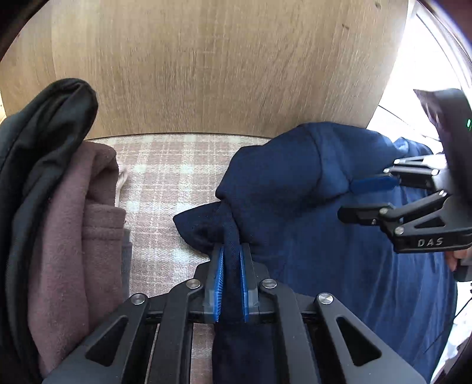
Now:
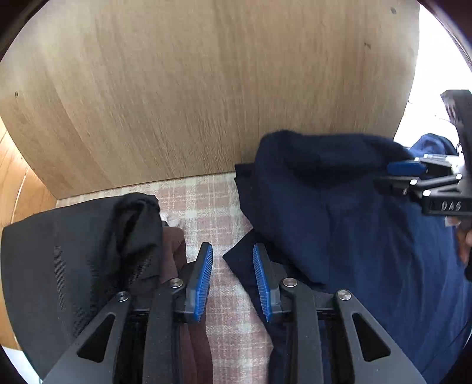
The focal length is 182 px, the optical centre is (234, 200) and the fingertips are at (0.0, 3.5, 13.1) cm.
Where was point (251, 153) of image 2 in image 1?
[213, 113]
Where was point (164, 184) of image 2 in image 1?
[121, 139]
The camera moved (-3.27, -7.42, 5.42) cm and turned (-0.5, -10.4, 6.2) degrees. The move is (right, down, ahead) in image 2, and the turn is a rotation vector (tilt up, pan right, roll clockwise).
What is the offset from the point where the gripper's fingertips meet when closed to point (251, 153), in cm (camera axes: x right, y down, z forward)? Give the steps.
In image 1: (213, 113)
Lens distortion: too large to triangulate
Estimated depth: about 21.8 cm
Right of the camera = (x - centre x) * depth / focal length = (251 - 234) * 21.8 / 182 = 2.0 cm
Down from the camera = (y - centre y) * depth / focal length = (153 - 200) * 21.8 / 182 = -5.6 cm
Offset = (right, down, depth) - fingertips = (2.0, -5.6, 21.8) - (0.0, 3.5, 13.1) = (2.0, -9.1, 8.7) cm
If I closed now, would that point be between the fingertips? no
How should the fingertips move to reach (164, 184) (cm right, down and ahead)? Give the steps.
In image 1: (121, 139)
Lens distortion: too large to triangulate
Estimated depth: about 25.0 cm
Right of the camera: about -10.2 cm
Down from the camera: about -2.3 cm
Offset = (right, down, depth) - fingertips = (-10.2, -2.3, 25.0) - (0.0, 3.5, 13.1) = (-10.2, -5.8, 11.9) cm
If I closed now, would that point be between the fingertips? no
